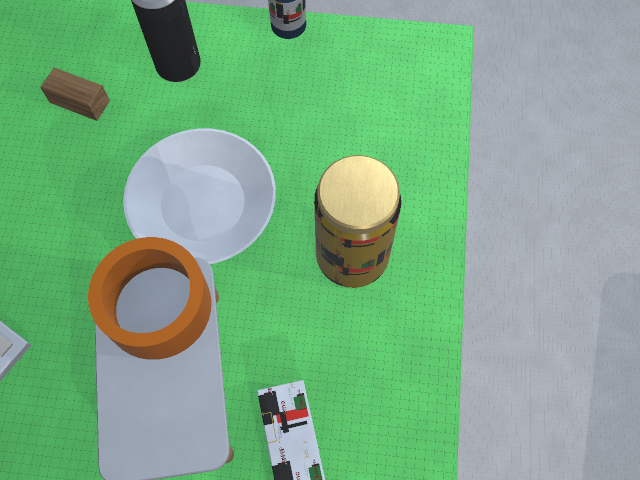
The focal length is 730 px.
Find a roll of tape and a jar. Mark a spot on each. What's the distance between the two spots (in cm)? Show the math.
Roll of tape: at (127, 269), depth ≈ 66.0 cm
Jar: at (355, 220), depth ≈ 60.9 cm
Difference in the image plane ≈ 20.9 cm
Depth difference = 66.0 - 60.9 = 5.1 cm
Distance = √(difference in the image plane² + depth difference²) = √(20.9² + 5.1²) = 21.5 cm
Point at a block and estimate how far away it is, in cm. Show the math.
Position in the image: (75, 94)
Edge pixels: (44, 82), (106, 105)
Span in the image = √((106 - 44)² + (105 - 82)²) = 66 px
Physical span ≈ 6.9 cm
Distance from the camera = focal length · physical span / span in the image = 730 · 6.9 / 66 = 76.3 cm
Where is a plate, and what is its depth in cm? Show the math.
Position in the image: (201, 193)
Edge pixels: (133, 168), (270, 215)
Span in the image = √((270 - 133)² + (215 - 168)²) = 145 px
Physical span ≈ 15.7 cm
Distance from the camera = focal length · physical span / span in the image = 730 · 15.7 / 145 = 79.0 cm
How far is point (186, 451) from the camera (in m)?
0.621
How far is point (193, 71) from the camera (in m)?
0.835
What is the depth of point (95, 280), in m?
0.629
